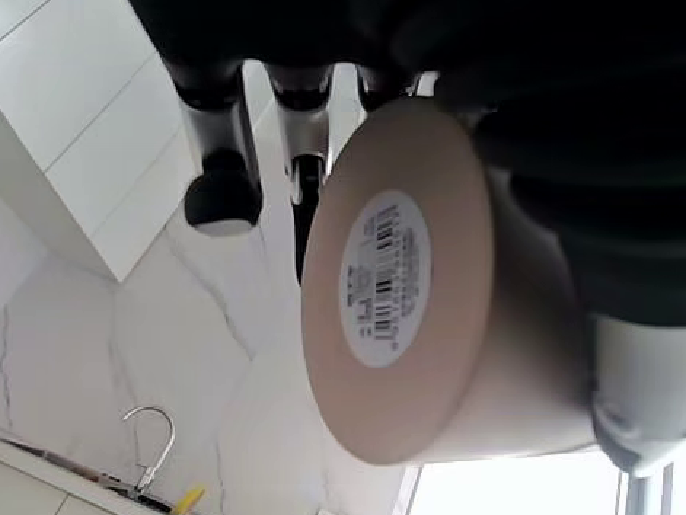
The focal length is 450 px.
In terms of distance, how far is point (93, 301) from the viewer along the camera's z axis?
5.884 ft

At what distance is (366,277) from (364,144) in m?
0.032

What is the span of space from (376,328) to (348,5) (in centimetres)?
5.9

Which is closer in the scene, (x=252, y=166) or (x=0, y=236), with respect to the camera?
(x=252, y=166)

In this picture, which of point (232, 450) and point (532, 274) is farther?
point (232, 450)

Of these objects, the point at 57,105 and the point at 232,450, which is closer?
the point at 57,105

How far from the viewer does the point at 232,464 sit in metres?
1.612

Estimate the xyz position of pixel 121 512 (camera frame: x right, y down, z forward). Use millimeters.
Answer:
(-615, 712, 1242)

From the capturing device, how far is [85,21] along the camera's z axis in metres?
1.226

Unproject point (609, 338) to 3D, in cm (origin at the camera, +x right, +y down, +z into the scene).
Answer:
(4.3, 1.3, 7.0)

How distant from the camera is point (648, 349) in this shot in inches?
2.58

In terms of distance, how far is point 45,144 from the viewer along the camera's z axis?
1.287 metres

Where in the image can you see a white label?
(388, 277)

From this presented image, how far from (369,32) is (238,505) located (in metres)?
1.791

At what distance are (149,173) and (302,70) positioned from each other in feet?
5.719

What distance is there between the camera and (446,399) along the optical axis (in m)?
0.076

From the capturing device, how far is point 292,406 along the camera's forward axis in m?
1.712

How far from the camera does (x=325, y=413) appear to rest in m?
0.114
